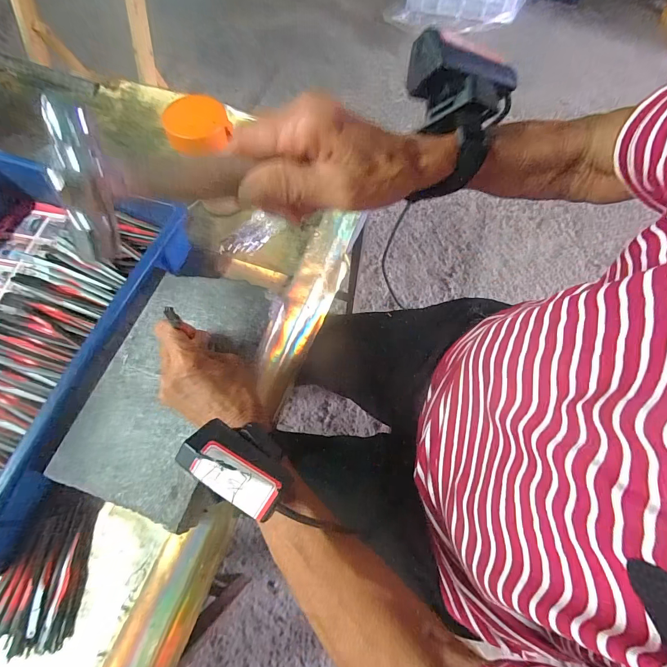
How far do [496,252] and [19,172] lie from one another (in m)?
1.17

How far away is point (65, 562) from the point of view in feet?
1.08

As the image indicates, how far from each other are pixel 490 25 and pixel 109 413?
228.7 centimetres

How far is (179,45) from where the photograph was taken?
1590 millimetres

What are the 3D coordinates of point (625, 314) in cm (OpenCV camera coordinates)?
(16.9, -1.1, 20.2)

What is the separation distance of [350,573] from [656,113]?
0.35 meters

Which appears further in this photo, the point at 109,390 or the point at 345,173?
the point at 109,390

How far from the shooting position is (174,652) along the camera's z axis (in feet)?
1.11

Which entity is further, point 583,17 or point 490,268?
point 583,17

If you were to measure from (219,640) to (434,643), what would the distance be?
2.452ft

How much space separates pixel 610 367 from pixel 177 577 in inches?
15.84

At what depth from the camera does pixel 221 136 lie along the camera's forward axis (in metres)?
0.40

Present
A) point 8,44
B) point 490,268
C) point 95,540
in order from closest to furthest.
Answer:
point 95,540 < point 490,268 < point 8,44

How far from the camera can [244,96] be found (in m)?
1.50

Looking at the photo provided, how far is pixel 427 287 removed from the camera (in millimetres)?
1120

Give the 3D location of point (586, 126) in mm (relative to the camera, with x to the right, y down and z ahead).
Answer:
(197, -161, 275)

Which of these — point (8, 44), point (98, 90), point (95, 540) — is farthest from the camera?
point (8, 44)

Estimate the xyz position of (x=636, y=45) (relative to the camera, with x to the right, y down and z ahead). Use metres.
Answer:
(1.504, -1.428, 1.749)

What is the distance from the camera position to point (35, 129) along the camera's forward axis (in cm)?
55.6

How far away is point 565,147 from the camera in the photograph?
0.27 meters

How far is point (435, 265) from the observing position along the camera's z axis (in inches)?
45.31

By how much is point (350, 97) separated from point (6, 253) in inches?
59.83

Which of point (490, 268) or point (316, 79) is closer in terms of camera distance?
point (490, 268)
